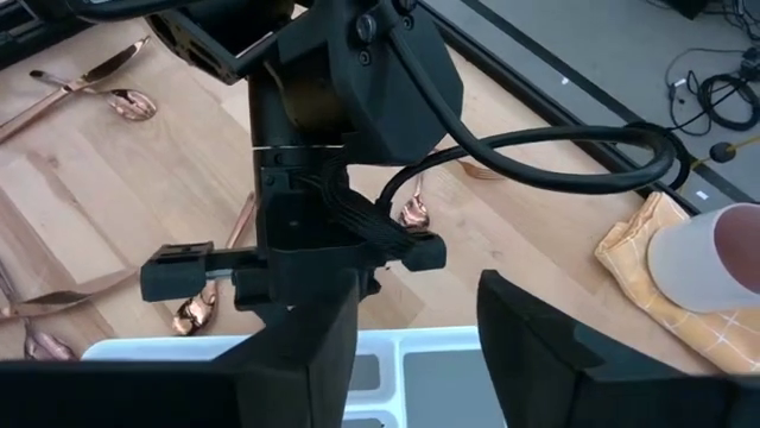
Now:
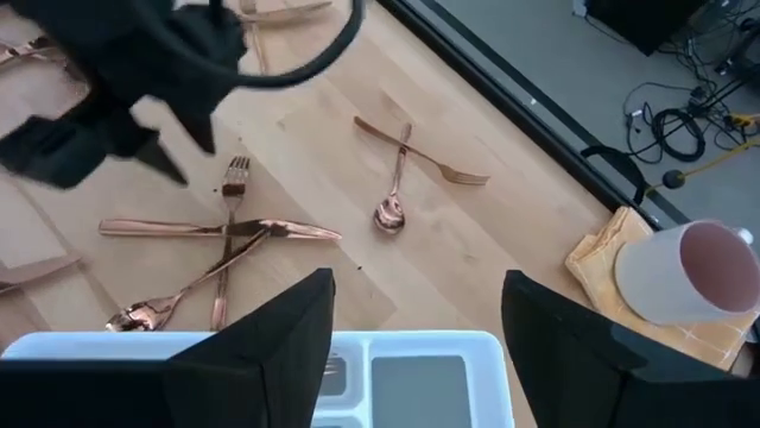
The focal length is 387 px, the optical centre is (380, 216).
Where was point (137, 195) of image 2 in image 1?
[181, 211]
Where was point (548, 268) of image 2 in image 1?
[577, 258]
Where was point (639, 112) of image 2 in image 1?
[683, 81]
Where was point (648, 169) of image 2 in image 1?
[695, 142]
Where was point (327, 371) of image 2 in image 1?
[362, 367]
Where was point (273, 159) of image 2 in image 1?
hidden
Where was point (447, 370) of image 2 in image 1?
[477, 363]
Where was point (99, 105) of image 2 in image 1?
moved
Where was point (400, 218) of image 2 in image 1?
[425, 218]
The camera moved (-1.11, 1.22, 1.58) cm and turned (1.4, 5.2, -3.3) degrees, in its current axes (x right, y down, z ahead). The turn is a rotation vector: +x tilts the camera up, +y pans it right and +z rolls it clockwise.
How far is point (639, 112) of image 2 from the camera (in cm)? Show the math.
Match in image 1: (683, 81)
Lens distortion: small
Without the rotation = (683, 81) rotated by (-1.4, -5.2, 3.3) degrees = (634, 115)
Parallax in x = 634 - 639 = -5 px, too small to triangulate
Depth by eye ≈ 195.7 cm
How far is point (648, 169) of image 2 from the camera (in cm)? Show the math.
Match in image 1: (695, 142)
Lens distortion: small
Without the rotation = (695, 142) rotated by (-1.4, -5.2, 3.3) degrees = (643, 172)
Parallax in x = 643 - 648 = -5 px, too small to triangulate
Depth by eye ≈ 180.3 cm
